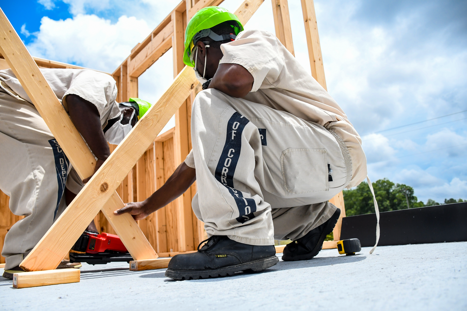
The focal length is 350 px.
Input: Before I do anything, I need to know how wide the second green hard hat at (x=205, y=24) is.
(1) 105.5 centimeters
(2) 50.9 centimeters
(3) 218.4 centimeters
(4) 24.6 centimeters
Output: (4)
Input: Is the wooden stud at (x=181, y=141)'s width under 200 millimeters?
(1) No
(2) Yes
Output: (2)
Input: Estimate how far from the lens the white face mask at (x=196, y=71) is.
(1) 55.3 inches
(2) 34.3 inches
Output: (1)
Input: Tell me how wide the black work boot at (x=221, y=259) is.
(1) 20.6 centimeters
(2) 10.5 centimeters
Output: (2)
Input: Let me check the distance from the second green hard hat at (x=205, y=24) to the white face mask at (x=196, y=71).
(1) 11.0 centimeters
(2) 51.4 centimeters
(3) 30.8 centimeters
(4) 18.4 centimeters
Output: (4)
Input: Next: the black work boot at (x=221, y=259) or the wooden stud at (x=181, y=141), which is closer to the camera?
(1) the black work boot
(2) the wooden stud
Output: (1)
